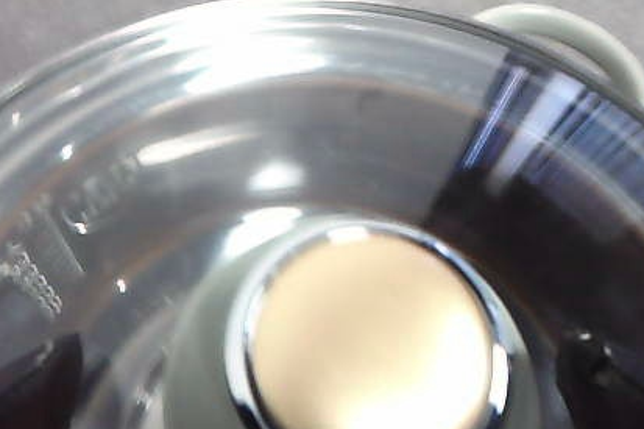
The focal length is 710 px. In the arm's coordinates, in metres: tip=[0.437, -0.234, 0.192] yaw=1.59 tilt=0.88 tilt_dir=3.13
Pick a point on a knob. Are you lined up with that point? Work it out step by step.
Knob: pixel (365, 382)
Where the gripper would land if it went straight down: (323, 352)
Error right in the image ≈ 0.006 m
Error up in the image ≈ -0.011 m
Image right, in the arm's axes = (cos(yaw), sin(yaw)) = (cos(1.59), sin(1.59)) = (-0.019, 1.000)
Image up, in the arm's axes = (-sin(yaw), cos(yaw)) = (-1.000, -0.019)
Move = error right * image right + error up * image up = 0.006 * (-0.019, 1.000) + (-0.011) * (-1.000, -0.019) = (0.011, 0.006) m
New position = tip + move = (0.437, -0.234) + (0.011, 0.006) = (0.448, -0.228) m
Length of the move = sqrt(0.011^2 + 0.006^2) = 0.013 m
Lined up (within 0.02 m)? 0.013 < 0.02, so yes
